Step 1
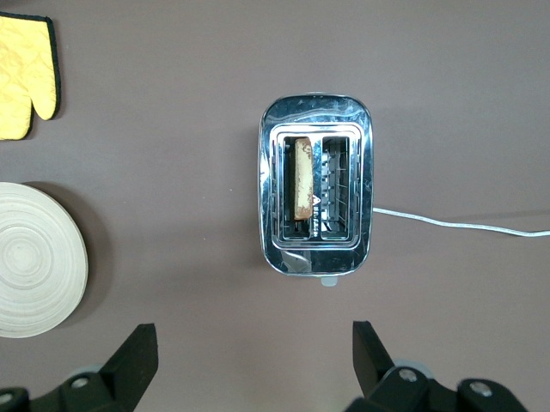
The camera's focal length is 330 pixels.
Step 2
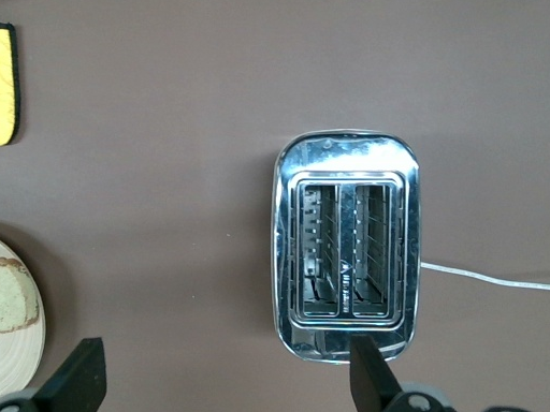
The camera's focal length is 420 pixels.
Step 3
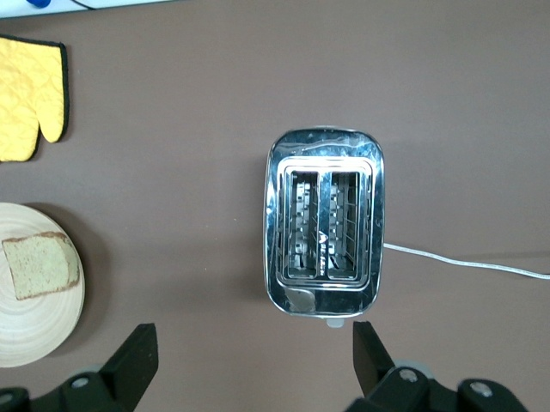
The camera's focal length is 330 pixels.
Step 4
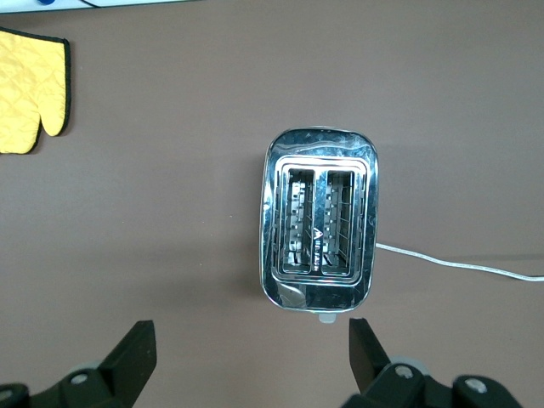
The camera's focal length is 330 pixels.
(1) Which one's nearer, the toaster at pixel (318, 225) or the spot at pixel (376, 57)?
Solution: The toaster at pixel (318, 225)
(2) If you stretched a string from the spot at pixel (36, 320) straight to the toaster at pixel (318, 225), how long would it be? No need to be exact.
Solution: 60 cm
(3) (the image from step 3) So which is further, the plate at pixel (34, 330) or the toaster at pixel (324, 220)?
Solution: The plate
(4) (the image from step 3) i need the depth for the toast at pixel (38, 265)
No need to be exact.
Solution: 59 cm
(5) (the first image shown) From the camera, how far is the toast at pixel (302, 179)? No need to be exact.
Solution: 42 cm
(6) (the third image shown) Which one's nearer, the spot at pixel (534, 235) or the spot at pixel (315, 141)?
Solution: The spot at pixel (315, 141)
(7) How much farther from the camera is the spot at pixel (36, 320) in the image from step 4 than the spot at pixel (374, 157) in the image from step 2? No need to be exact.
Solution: 21 cm
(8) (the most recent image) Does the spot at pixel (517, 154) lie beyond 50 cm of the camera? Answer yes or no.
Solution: Yes
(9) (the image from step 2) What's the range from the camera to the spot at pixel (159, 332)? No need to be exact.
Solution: 64 cm
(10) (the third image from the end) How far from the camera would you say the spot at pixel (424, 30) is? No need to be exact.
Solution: 59 cm
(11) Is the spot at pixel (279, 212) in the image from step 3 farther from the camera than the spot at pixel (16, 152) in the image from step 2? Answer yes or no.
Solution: No
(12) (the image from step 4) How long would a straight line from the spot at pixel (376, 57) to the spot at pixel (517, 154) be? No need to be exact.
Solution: 31 cm
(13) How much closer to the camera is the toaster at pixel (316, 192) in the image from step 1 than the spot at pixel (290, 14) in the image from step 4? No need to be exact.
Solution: 16 cm
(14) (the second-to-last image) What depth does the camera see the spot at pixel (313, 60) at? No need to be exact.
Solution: 60 cm
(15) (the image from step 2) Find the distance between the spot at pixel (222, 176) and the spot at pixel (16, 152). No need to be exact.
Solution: 32 cm
